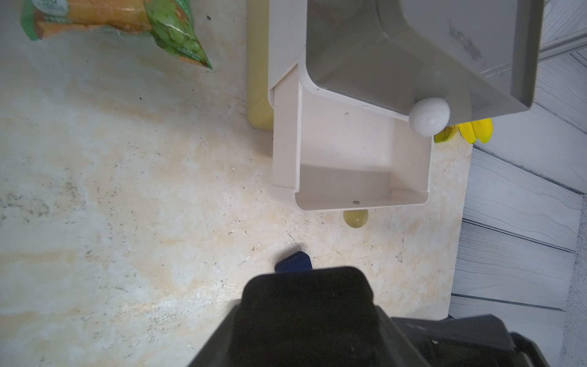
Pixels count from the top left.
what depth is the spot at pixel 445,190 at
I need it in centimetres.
It's roughly 55.7 centimeters from the lens.

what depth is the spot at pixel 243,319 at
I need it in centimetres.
It's roughly 7.6 centimeters from the lens.

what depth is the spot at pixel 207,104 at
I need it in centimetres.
It's roughly 24.1 centimeters from the lens.

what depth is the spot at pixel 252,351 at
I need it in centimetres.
It's roughly 6.7 centimeters from the lens.

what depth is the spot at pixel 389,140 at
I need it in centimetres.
It's roughly 28.1 centimeters from the lens.

